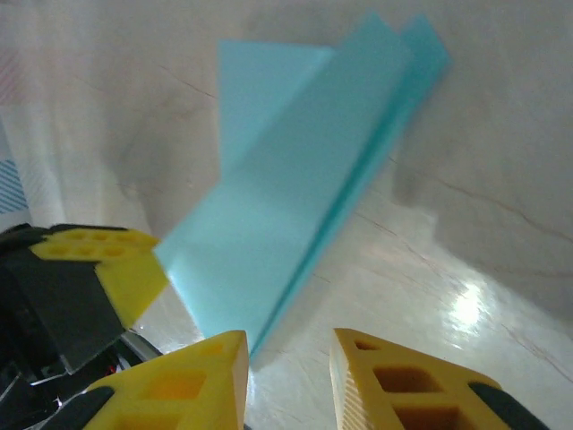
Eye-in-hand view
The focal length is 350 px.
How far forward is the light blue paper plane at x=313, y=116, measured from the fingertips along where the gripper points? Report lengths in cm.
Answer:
5.7 centimetres
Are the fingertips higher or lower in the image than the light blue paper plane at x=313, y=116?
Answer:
Lower
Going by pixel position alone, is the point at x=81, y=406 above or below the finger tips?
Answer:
Below
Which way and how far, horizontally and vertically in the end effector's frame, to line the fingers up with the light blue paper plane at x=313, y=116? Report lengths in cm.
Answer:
Right 0.9 centimetres and up 4.9 centimetres
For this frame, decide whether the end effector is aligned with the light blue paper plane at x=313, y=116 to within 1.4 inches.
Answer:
No
